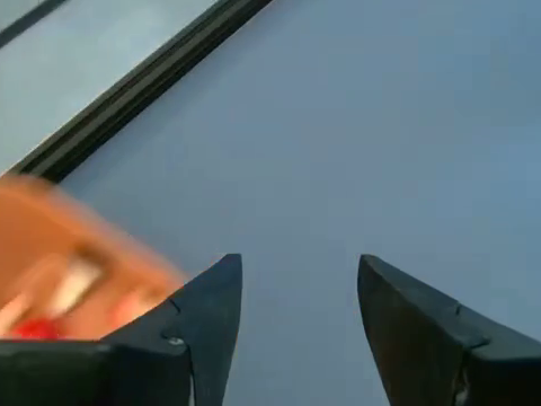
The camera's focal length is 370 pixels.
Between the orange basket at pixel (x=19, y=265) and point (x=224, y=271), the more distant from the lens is the orange basket at pixel (x=19, y=265).
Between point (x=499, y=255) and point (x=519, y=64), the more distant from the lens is point (x=519, y=64).
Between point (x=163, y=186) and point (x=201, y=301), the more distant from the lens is point (x=163, y=186).
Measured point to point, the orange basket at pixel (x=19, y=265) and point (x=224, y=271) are 7.6 in apart.
